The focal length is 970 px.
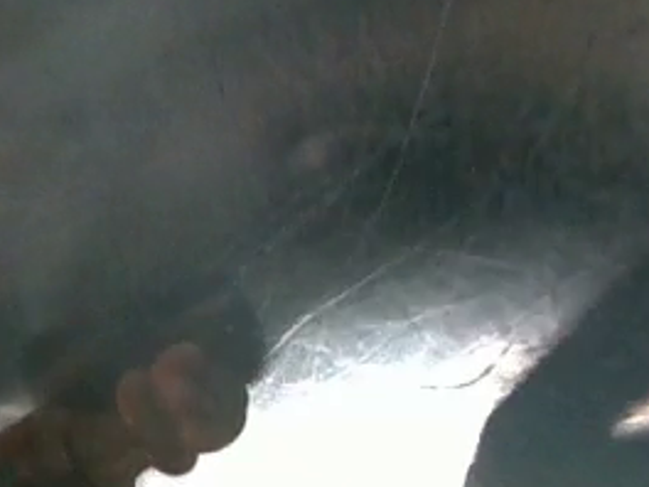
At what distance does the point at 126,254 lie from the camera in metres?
0.102

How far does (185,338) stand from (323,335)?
0.050 ft

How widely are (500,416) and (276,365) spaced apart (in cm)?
2.3

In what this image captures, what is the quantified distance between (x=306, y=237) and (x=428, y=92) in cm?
1.9

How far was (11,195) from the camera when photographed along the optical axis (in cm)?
10.3

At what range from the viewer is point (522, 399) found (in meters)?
0.099

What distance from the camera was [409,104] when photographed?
9.0cm

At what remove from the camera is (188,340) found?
4.12 inches

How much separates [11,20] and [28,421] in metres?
0.045

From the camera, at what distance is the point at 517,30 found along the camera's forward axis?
0.085 meters

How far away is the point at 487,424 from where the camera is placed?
10.0 cm

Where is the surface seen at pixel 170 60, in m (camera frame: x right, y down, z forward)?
(-0.015, -0.018, 0.093)

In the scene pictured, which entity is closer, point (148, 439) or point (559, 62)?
point (559, 62)

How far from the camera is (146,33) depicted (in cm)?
9.3

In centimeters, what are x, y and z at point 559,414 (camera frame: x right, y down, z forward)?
(2.3, 1.7, 9.8)

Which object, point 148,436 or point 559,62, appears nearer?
point 559,62

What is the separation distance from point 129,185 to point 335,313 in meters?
0.025

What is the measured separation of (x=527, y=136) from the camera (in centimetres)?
8.9

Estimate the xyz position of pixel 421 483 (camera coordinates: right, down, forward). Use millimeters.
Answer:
(10, 25, 105)

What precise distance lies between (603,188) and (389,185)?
0.063 ft
